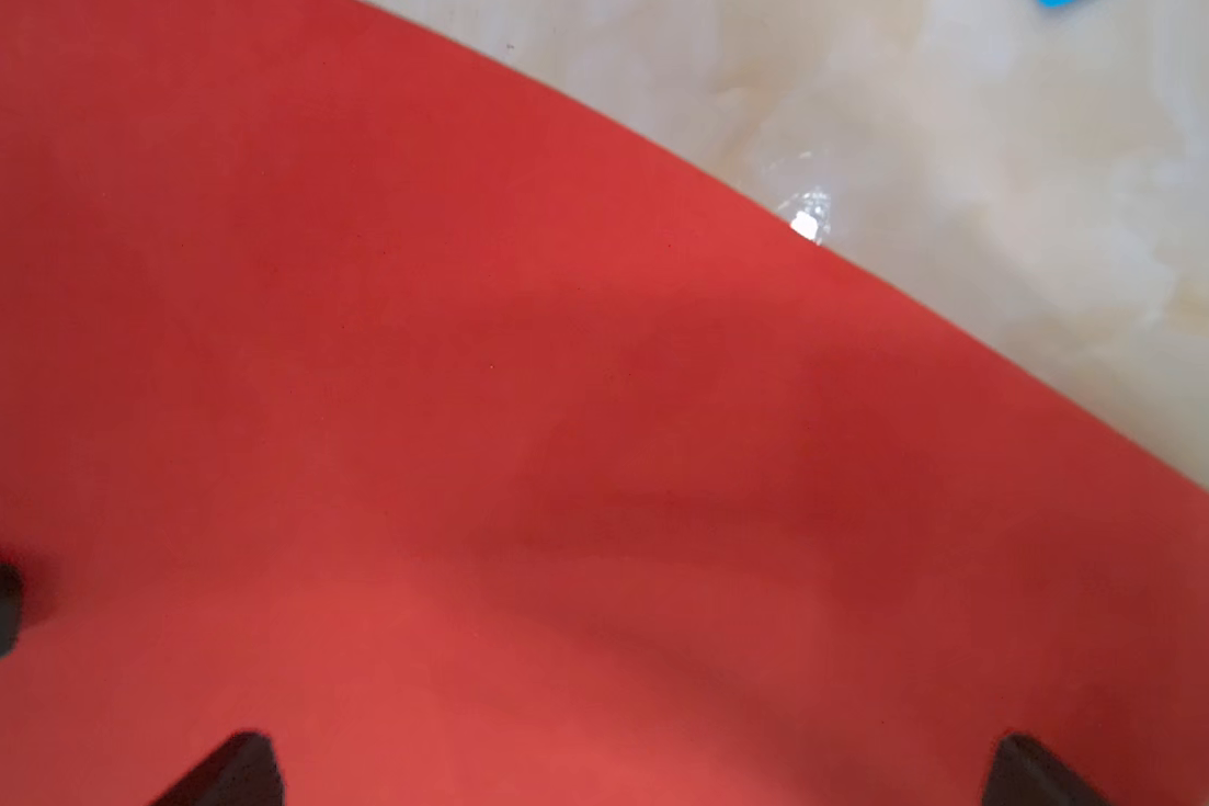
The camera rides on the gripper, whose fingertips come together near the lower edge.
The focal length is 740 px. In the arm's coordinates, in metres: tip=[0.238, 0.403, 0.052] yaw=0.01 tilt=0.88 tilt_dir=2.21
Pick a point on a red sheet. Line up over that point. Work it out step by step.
Red sheet: pixel (725, 648)
Going straight down, the gripper lands at: (760, 739)
Gap right in the picture ≈ -0.006 m
Gap up in the picture ≈ 0.013 m
Picture right, in the arm's axes = (cos(yaw), sin(yaw)) = (cos(0.01), sin(0.01)) = (1.000, 0.010)
Picture up, in the arm's axes = (-sin(yaw), cos(yaw)) = (-0.010, 1.000)
Move = gap right * picture right + gap up * picture up = -0.006 * (1.000, 0.010) + 0.013 * (-0.010, 1.000) = (-0.006, 0.013) m
New position = tip + move = (0.238, 0.403) + (-0.006, 0.013) = (0.232, 0.416) m
Distance to move = sqrt((-0.006)^2 + 0.013^2) = 0.014 m
Lined up before the move (within 0.02 m)? 0.014 < 0.02, so yes
